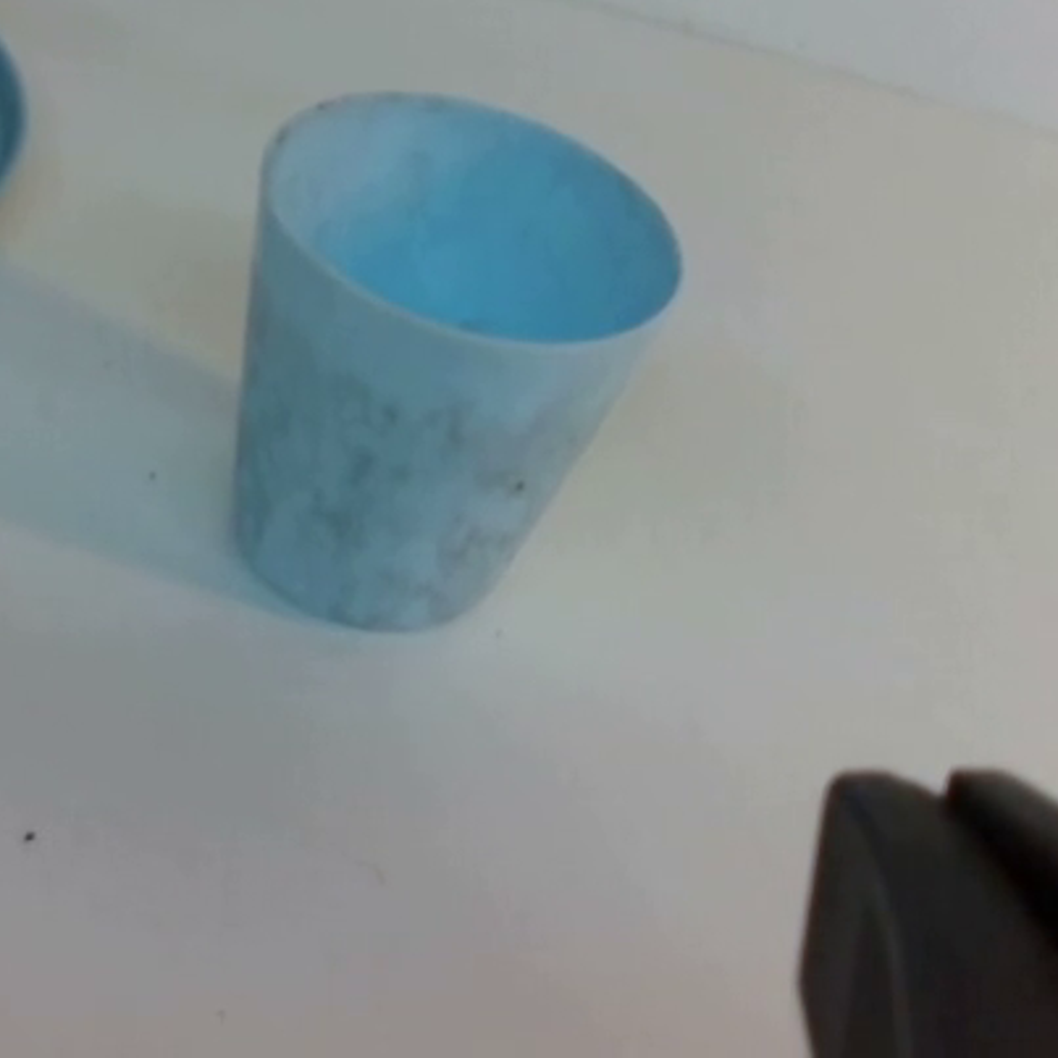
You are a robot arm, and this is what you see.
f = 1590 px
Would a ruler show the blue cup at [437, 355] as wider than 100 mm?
No

